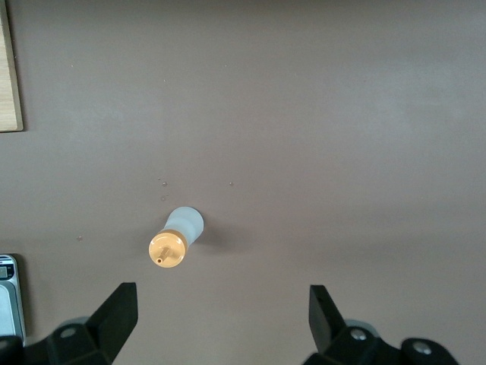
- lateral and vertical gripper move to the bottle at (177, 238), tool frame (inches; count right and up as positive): (-3.3, -1.9)
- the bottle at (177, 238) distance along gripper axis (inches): 10.1
